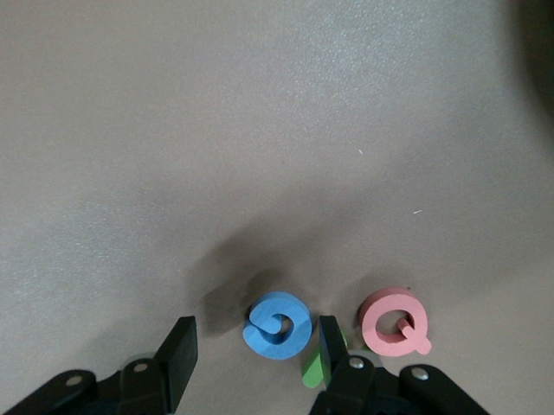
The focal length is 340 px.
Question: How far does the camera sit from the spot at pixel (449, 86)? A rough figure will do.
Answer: roughly 15 centimetres

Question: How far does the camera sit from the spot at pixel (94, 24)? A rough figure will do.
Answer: roughly 14 centimetres

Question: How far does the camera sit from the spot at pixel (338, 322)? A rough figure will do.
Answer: roughly 17 centimetres

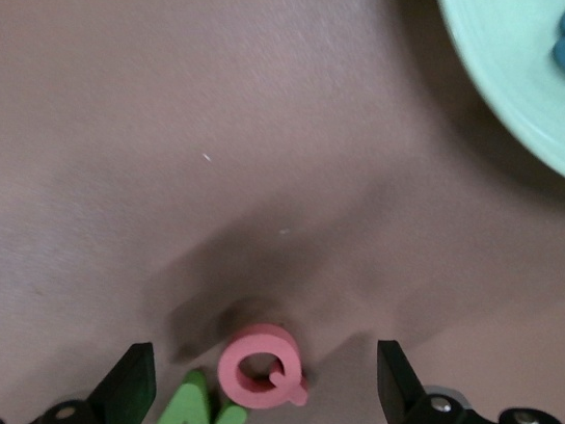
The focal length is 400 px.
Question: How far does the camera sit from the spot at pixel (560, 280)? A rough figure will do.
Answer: roughly 16 centimetres

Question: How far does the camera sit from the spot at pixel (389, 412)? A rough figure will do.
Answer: roughly 13 centimetres

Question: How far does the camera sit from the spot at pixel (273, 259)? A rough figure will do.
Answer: roughly 16 centimetres

